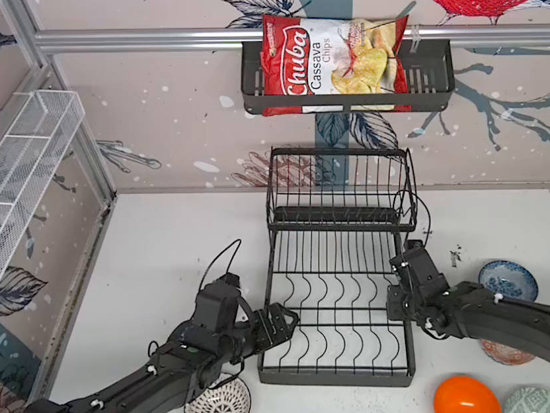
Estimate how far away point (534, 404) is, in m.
0.860
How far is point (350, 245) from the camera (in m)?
1.100
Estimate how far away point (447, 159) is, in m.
1.231
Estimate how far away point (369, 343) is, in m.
0.951
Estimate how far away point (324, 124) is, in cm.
116.3
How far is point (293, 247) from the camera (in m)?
1.099
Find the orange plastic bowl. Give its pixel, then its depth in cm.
(466, 408), 86.3 cm
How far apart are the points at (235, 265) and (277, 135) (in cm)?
46.6
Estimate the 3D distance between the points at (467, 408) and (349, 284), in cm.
33.3
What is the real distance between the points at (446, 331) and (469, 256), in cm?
43.9
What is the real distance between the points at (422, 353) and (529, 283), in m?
0.275
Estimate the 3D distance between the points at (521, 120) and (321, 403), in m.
0.809
